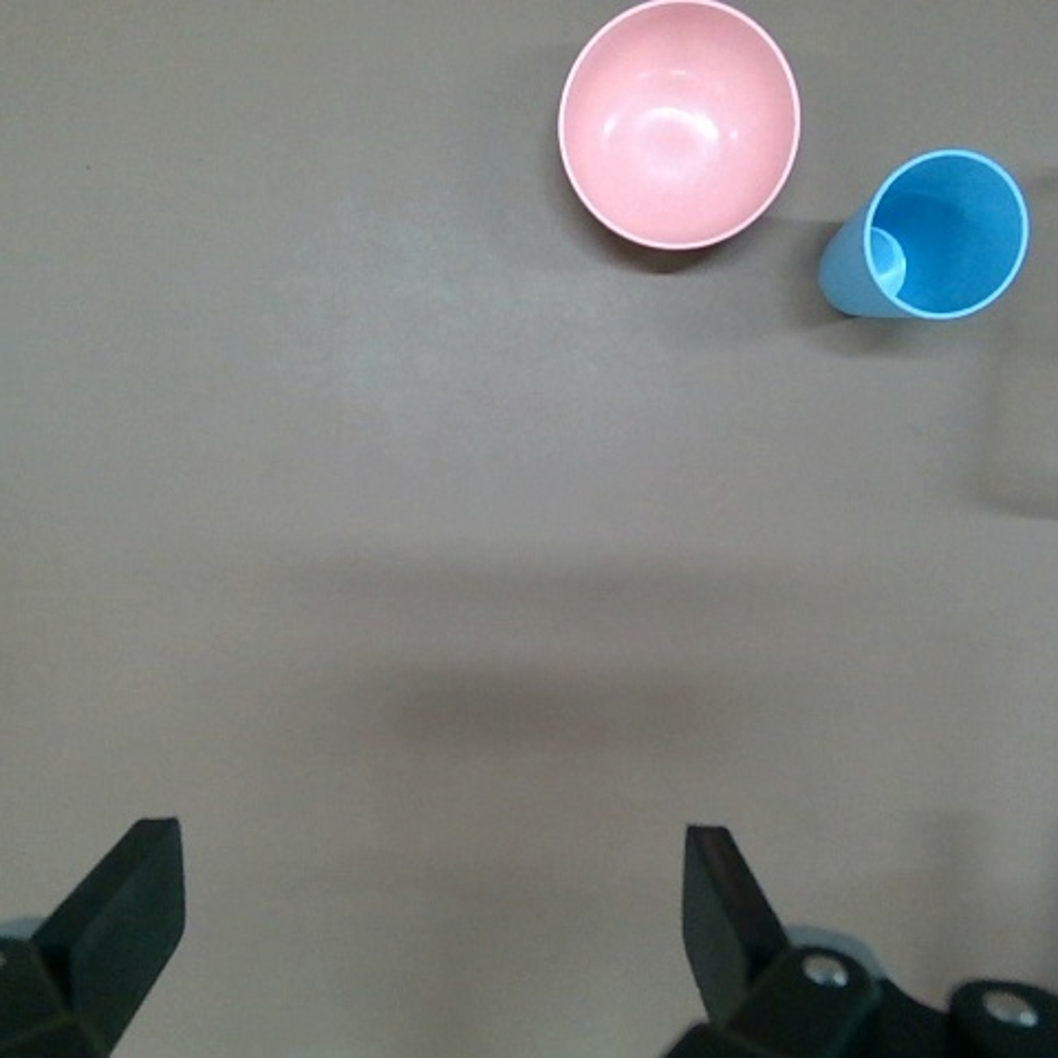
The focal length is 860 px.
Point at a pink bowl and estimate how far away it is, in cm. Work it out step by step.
Position in the image: (679, 104)
Edge pixels: (558, 124), (799, 124)
Size in the image = 799 - 558 = 241 px
Physical size ~ 13.6 cm
Depth = focal length * physical size / size in the image = 860 * 13.6 / 241 = 48.5 cm
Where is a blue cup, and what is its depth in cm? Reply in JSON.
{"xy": [935, 247], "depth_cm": 50.3}
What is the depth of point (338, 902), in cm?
59.9
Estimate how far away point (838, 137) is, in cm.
52.9
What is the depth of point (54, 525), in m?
0.57
